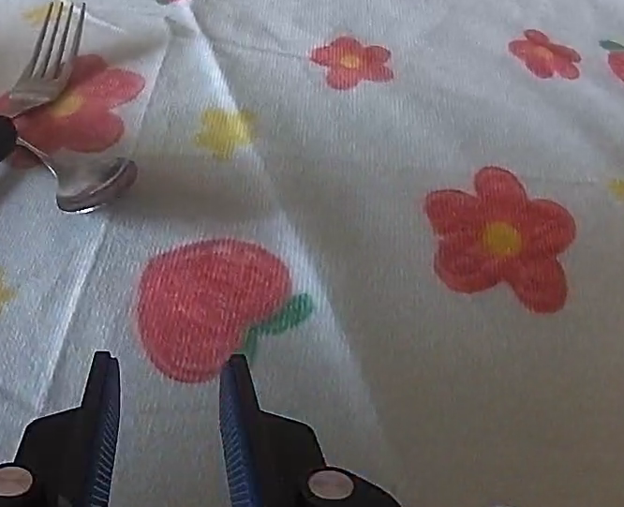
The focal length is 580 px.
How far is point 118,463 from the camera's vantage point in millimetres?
144

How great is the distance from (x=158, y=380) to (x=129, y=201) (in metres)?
0.068

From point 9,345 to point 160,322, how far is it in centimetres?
4.9

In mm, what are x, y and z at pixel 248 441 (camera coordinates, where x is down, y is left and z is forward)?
(31, 9, 91)

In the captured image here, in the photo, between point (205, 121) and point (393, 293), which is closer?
point (393, 293)

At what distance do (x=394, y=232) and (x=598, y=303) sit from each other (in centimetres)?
7.4

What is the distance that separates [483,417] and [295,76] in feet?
0.492

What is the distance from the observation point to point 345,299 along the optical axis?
175 millimetres

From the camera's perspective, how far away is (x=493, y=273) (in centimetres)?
18.1

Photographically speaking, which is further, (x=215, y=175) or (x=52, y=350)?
(x=215, y=175)

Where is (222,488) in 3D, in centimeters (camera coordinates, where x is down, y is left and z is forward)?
(6.2, 2.1, 14.3)

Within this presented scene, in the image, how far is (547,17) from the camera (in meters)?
0.261

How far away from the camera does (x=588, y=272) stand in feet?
0.595

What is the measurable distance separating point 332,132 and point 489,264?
76 millimetres

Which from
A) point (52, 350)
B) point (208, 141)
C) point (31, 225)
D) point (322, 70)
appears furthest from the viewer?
point (322, 70)

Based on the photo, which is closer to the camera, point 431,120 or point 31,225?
point 31,225

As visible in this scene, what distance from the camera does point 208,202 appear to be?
7.61 inches

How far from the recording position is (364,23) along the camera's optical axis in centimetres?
25.1

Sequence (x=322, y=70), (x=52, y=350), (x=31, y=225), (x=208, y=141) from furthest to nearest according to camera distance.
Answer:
1. (x=322, y=70)
2. (x=208, y=141)
3. (x=31, y=225)
4. (x=52, y=350)

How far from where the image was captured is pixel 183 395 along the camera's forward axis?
6.16 inches

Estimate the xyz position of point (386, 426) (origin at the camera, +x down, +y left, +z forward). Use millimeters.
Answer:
(47, -22, 153)

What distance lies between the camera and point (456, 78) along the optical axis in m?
0.232

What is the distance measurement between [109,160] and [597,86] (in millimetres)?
214
